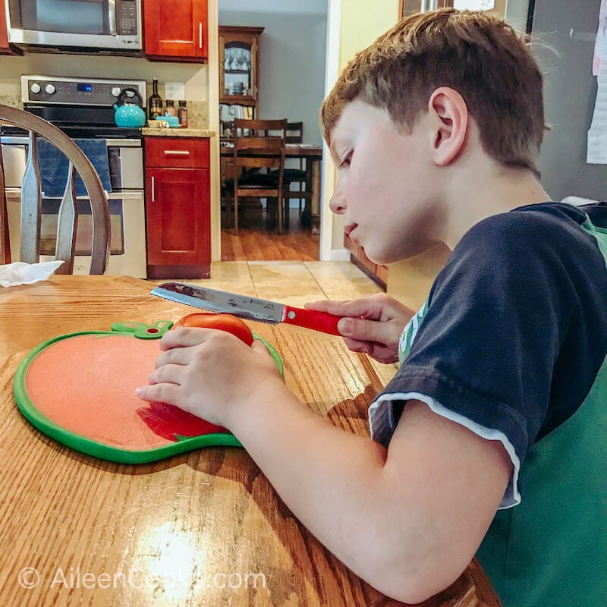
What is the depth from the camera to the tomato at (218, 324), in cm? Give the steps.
Edges: (178, 320), (253, 340)
Real size parallel to the image plane ≈ 8.9 cm
Size in pixels = √((253 − 178)² + (340 − 320)²) = 78 px
Focal length ≈ 600 px
Distance = focal length × real size / size in pixels = 600 × 8.9 / 78 = 68.5 cm
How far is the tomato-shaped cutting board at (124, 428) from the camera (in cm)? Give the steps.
Edges: (15, 371), (240, 446)
Real size parallel to the image plane ≈ 22.9 cm
Size in pixels = √((240 − 15)² + (446 − 371)²) = 237 px
Distance = focal length × real size / size in pixels = 600 × 22.9 / 237 = 58.0 cm
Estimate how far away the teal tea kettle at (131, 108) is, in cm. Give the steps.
Edges: (129, 87), (129, 128)
Real size parallel to the image plane ≈ 26.3 cm
Size in pixels = 128 − 87 = 41 px
Distance = focal length × real size / size in pixels = 600 × 26.3 / 41 = 384.9 cm
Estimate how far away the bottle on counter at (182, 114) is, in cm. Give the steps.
Edges: (182, 100), (182, 128)
Real size parallel to the image plane ≈ 19.4 cm
Size in pixels = 128 − 100 = 28 px
Distance = focal length × real size / size in pixels = 600 × 19.4 / 28 = 415.7 cm
